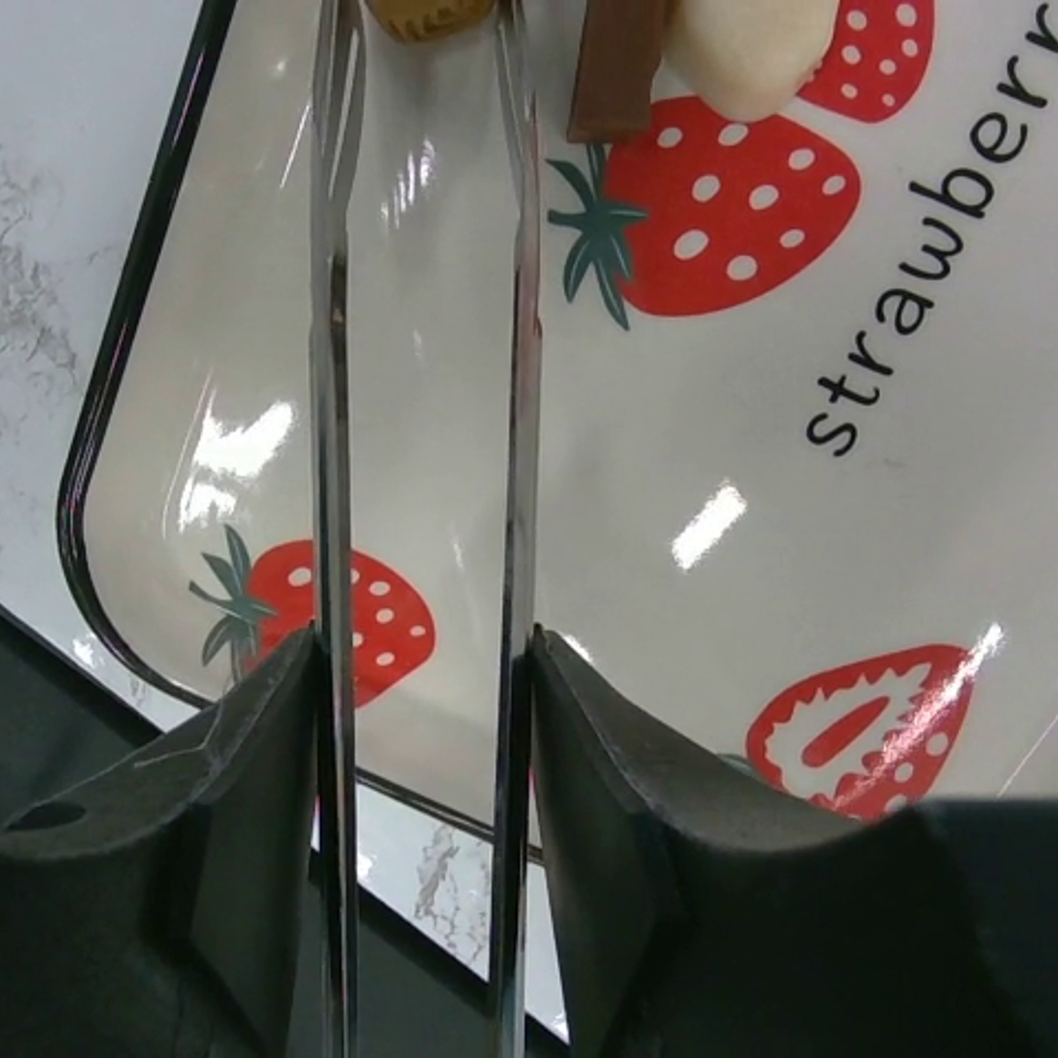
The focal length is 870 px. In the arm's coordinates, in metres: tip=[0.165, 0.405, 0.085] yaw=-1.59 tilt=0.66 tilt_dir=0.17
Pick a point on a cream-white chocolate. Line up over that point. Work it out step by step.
Cream-white chocolate: at (743, 54)
Going straight down, the gripper lands at: (466, 554)
Gap right in the image ~ 0.057 m
Gap up in the image ~ 0.106 m
Image right, in the arm's axes = (cos(yaw), sin(yaw)) = (cos(-1.59), sin(-1.59)) = (-0.019, -1.000)
Image up, in the arm's axes = (-sin(yaw), cos(yaw)) = (1.000, -0.019)
Move = gap right * image right + gap up * image up = 0.057 * (-0.019, -1.000) + 0.106 * (1.000, -0.019) = (0.105, -0.059) m
Target = tip + move = (0.165, 0.405) + (0.105, -0.059) = (0.270, 0.346) m
Length of the move = sqrt(0.105**2 + (-0.059)**2) = 0.120 m
Already lined up (within 0.02 m)? 0.120 >= 0.02, so no
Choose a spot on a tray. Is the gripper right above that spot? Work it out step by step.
Tray: at (843, 391)
Going straight down, the gripper lands at: (466, 554)
Gap right in the image ~ 0.085 m
Gap up in the image ~ 0.041 m
Image right, in the arm's axes = (cos(yaw), sin(yaw)) = (cos(-1.59), sin(-1.59)) = (-0.019, -1.000)
Image up, in the arm's axes = (-sin(yaw), cos(yaw)) = (1.000, -0.019)
Move = gap right * image right + gap up * image up = 0.085 * (-0.019, -1.000) + 0.041 * (1.000, -0.019) = (0.039, -0.086) m
Target = tip + move = (0.165, 0.405) + (0.039, -0.086) = (0.204, 0.319) m
Length of the move = sqrt(0.039**2 + (-0.086)**2) = 0.094 m
Lined up (within 0.02 m)? 0.094 >= 0.02, so no
